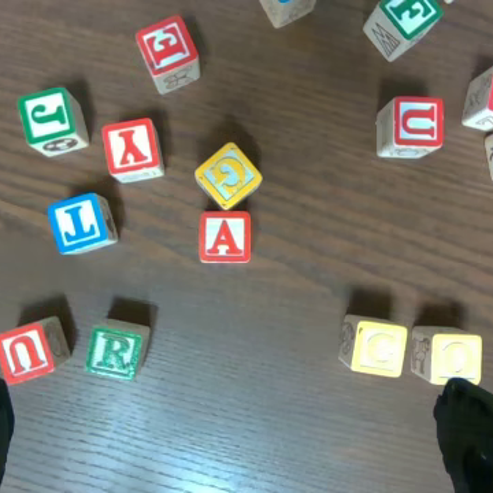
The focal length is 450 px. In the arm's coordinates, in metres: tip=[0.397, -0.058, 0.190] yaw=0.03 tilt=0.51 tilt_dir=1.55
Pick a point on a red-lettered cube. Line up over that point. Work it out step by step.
Red-lettered cube: at (133, 158)
Where the gripper would land: (210, 313)
Offset right in the image: about -0.047 m
Offset up in the image: about 0.094 m
Image right, in the arm's axes = (cos(yaw), sin(yaw)) = (cos(0.03), sin(0.03)) = (1.000, 0.030)
Image up, in the arm's axes = (-sin(yaw), cos(yaw)) = (-0.030, 1.000)
Move = offset right * image right + offset up * image up = -0.047 * (1.000, 0.030) + 0.094 * (-0.030, 1.000) = (-0.050, 0.093) m
Goal = tip + move = (0.397, -0.058) + (-0.050, 0.093) = (0.347, 0.035) m
Distance to move = sqrt((-0.050)^2 + 0.093^2) = 0.106 m
Already lined up (within 0.02 m)? 0.106 >= 0.02, so no
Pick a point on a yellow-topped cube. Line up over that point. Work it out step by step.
Yellow-topped cube: at (228, 175)
Where the gripper would land: (210, 313)
Offset right in the image: about 0.009 m
Offset up in the image: about 0.084 m
Image right, in the arm's axes = (cos(yaw), sin(yaw)) = (cos(0.03), sin(0.03)) = (1.000, 0.030)
Image up, in the arm's axes = (-sin(yaw), cos(yaw)) = (-0.030, 1.000)
Move = offset right * image right + offset up * image up = 0.009 * (1.000, 0.030) + 0.084 * (-0.030, 1.000) = (0.006, 0.084) m
Goal = tip + move = (0.397, -0.058) + (0.006, 0.084) = (0.403, 0.026) m
Distance to move = sqrt(0.006^2 + 0.084^2) = 0.084 m
Already lined up (within 0.02 m)? 0.084 >= 0.02, so no
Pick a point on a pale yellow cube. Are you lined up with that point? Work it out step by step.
Pale yellow cube: at (447, 348)
Where the gripper would land: (210, 313)
Offset right in the image: about 0.140 m
Offset up in the image: about -0.016 m
Image right, in the arm's axes = (cos(yaw), sin(yaw)) = (cos(0.03), sin(0.03)) = (1.000, 0.030)
Image up, in the arm's axes = (-sin(yaw), cos(yaw)) = (-0.030, 1.000)
Move = offset right * image right + offset up * image up = 0.140 * (1.000, 0.030) + (-0.016) * (-0.030, 1.000) = (0.140, -0.012) m
Goal = tip + move = (0.397, -0.058) + (0.140, -0.012) = (0.537, -0.070) m
Distance to move = sqrt(0.140^2 + (-0.012)^2) = 0.141 m
Lined up (within 0.02 m)? 0.141 >= 0.02, so no
